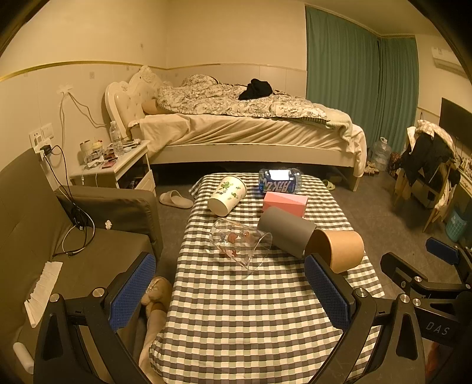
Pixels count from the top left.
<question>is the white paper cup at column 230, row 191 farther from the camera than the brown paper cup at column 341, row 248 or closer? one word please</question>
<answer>Farther.</answer>
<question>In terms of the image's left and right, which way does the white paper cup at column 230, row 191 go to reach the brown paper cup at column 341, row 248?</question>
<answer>Right.</answer>
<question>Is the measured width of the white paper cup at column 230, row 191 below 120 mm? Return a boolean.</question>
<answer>True</answer>
